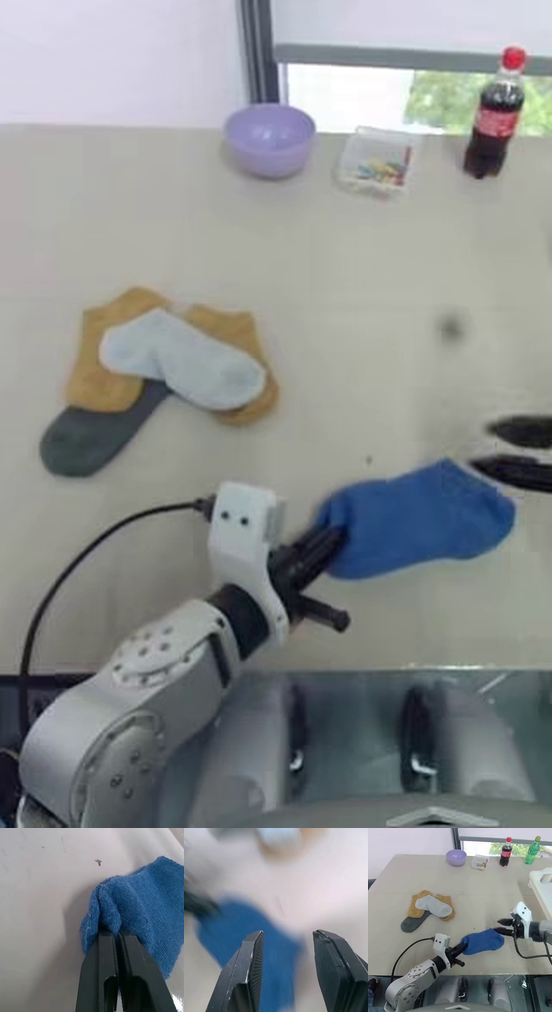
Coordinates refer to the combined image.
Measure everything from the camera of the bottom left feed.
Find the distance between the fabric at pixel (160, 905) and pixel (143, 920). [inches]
The distance is about 1.5 inches.
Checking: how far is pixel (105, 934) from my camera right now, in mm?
About 83 millimetres.
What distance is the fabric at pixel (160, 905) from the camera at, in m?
I'd estimate 0.125 metres.
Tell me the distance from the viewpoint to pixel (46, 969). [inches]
The camera is 3.1 inches from pixel (46, 969).
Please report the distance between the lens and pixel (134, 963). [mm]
About 63 millimetres from the camera.
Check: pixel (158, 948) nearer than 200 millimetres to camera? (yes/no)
Yes
